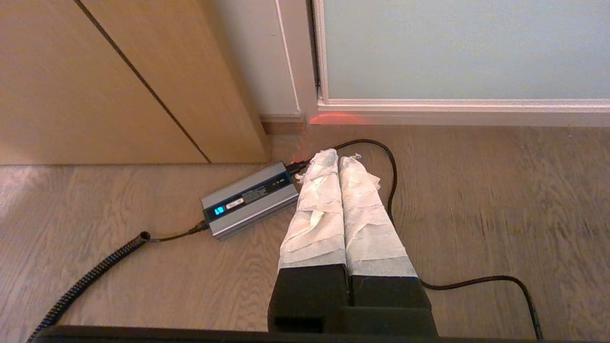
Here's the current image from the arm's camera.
- Distance between the coiled black lead at (90, 274) and the surface at (169, 59) please
Answer in cm.
= 55.5
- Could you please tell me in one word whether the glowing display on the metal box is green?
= Blue
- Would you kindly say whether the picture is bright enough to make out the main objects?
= Yes, the scene is bright enough for the main objects to be made out.
- Can you tell how far the surface at (300, 70) is from the camera in cm?
= 66.8
- How far is the coiled black lead at (90, 274) from me, looking through this camera in cm?
= 71.7
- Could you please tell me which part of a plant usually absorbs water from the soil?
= The roots
- What is the depth separation between the surface at (349, 22) and the surface at (548, 142), the farther of the two in cm?
= 18.7
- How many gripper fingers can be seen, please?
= There are two gripper fingers in view.
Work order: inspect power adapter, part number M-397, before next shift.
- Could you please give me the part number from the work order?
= The part number is M-397.
